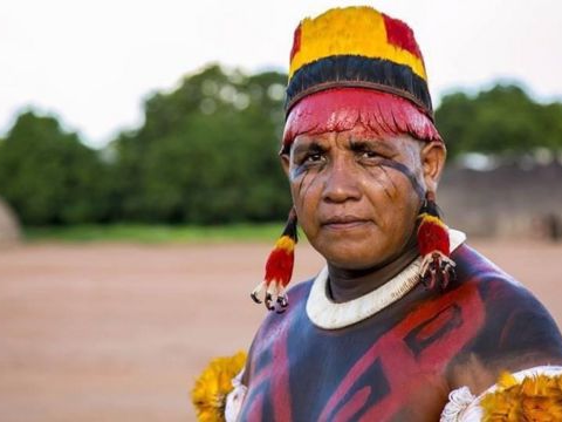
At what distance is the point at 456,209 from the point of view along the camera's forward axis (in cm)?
4800

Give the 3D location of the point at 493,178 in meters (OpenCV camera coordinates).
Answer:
(10.48, -1.59, 48.09)

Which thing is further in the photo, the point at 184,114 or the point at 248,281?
the point at 184,114

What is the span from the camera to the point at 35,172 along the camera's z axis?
57.8 meters

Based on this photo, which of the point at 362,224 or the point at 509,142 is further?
the point at 509,142

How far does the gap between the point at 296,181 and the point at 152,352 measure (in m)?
10.4

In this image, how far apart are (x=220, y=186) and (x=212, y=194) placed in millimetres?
680

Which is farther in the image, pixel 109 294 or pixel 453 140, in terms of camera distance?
pixel 453 140

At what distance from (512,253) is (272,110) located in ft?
102

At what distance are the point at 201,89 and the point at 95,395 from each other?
6050 centimetres

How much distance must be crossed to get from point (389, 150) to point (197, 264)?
97.6ft

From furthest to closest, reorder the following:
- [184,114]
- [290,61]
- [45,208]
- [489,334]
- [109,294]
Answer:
[184,114]
[45,208]
[109,294]
[290,61]
[489,334]

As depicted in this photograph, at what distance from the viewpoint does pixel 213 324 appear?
14.9 meters

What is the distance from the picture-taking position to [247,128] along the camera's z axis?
193 ft

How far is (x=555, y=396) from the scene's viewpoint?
5.36 feet

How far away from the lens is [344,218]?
1.98 meters

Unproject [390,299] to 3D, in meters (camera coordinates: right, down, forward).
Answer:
(0.23, 0.18, 2.02)

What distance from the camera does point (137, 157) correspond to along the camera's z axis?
58129 millimetres

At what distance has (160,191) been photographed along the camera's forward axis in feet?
180

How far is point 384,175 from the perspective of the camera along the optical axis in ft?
6.49

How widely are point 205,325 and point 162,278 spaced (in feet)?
34.1

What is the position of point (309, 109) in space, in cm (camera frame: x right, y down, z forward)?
(6, -21, 206)

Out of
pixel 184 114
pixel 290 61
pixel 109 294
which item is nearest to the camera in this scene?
pixel 290 61
